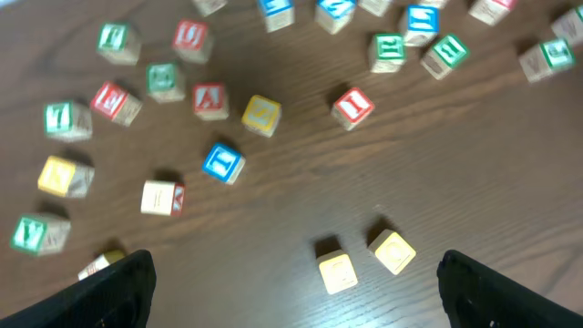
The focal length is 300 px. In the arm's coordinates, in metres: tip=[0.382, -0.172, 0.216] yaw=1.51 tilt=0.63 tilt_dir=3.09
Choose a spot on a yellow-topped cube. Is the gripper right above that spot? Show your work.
Yellow-topped cube: pixel (261, 115)
Spot straight below the gripper: (293, 233)
Error right in the image ≈ -0.033 m
Error up in the image ≈ 0.118 m
Image right, in the arm's axes = (cos(yaw), sin(yaw)) = (cos(1.51), sin(1.51)) = (0.061, 0.998)
Image up, in the arm's axes = (-sin(yaw), cos(yaw)) = (-0.998, 0.061)
Move = error right · image right + error up · image up = -0.033 · (0.061, 0.998) + 0.118 · (-0.998, 0.061) = (-0.120, -0.026) m
New position = tip + move = (0.382, -0.172) + (-0.120, -0.026) = (0.262, -0.198) m
Length of the move = √((-0.120)² + (-0.026)²) = 0.123 m
Lined up (within 0.02 m)? 0.123 ≥ 0.02, so no
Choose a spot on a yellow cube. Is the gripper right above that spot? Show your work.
Yellow cube: pixel (337, 270)
Spot straight below the gripper: (293, 233)
Error right in the image ≈ 0.043 m
Error up in the image ≈ -0.032 m
Image right, in the arm's axes = (cos(yaw), sin(yaw)) = (cos(1.51), sin(1.51)) = (0.061, 0.998)
Image up, in the arm's axes = (-sin(yaw), cos(yaw)) = (-0.998, 0.061)
Move = error right · image right + error up · image up = 0.043 · (0.061, 0.998) + (-0.032) · (-0.998, 0.061) = (0.035, 0.041) m
New position = tip + move = (0.382, -0.172) + (0.035, 0.041) = (0.417, -0.131) m
Length of the move = √(0.035² + 0.041²) = 0.054 m
Lined up (within 0.02 m)? 0.054 ≥ 0.02, so no
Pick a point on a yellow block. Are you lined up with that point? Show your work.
Yellow block: pixel (56, 178)
Spot straight below the gripper: (293, 233)
Error right in the image ≈ -0.238 m
Error up in the image ≈ 0.052 m
Image right, in the arm's axes = (cos(yaw), sin(yaw)) = (cos(1.51), sin(1.51)) = (0.061, 0.998)
Image up, in the arm's axes = (-sin(yaw), cos(yaw)) = (-0.998, 0.061)
Move = error right · image right + error up · image up = -0.238 · (0.061, 0.998) + 0.052 · (-0.998, 0.061) = (-0.066, -0.234) m
New position = tip + move = (0.382, -0.172) + (-0.066, -0.234) = (0.316, -0.406) m
Length of the move = √((-0.066)² + (-0.234)²) = 0.243 m
Lined up (within 0.02 m)? 0.243 ≥ 0.02, so no
